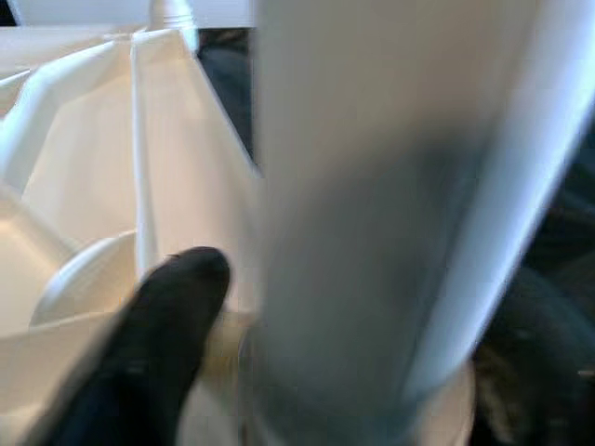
Query: how far between pixel 379,190 and pixel 152,303
I need it in inches. Digits only.
Result: 1.8
Query: Is pixel 370,156 more in the foreground than pixel 211,250?
Result: Yes
Query: How far away from the viewer does pixel 382,431 sit in inches? Digits only.
Result: 2.7
Query: Guess how far pixel 152,303 is from the lens. I need it in inches. Digits only.
Result: 2.7
